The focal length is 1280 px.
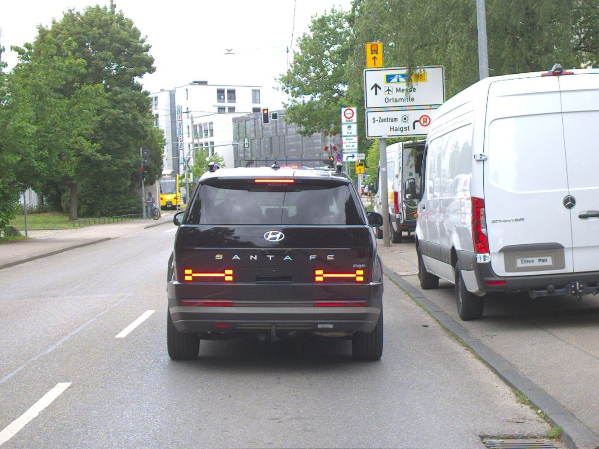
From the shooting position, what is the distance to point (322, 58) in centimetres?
7240

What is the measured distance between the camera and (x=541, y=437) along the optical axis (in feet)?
26.9

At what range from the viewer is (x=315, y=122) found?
74107mm

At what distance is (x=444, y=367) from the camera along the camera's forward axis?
1130 centimetres

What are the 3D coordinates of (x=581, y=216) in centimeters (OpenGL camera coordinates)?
(283, 8, -1285)

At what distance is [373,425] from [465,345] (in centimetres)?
431

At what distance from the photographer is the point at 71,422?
8630 mm

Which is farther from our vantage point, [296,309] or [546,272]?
[546,272]

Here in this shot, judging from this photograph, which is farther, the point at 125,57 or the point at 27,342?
the point at 125,57

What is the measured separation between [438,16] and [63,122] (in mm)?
19392

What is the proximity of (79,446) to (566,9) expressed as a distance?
2104 cm

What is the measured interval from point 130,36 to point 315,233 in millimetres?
59385

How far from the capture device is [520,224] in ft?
42.2

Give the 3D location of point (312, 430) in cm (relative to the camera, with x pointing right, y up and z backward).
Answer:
(8, -132, -831)

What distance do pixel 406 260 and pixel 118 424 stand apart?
18273 mm

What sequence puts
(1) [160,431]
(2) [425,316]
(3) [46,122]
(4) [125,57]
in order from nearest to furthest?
(1) [160,431], (2) [425,316], (3) [46,122], (4) [125,57]

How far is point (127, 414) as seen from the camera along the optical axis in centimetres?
890

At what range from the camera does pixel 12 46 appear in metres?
41.9

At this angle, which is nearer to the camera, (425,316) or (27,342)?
(27,342)

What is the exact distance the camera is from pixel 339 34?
73981 millimetres

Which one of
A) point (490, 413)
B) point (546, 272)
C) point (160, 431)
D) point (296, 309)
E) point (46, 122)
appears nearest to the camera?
point (160, 431)

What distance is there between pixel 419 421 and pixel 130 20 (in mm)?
62908

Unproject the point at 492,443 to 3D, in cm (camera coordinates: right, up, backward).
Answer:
(121, -137, -806)
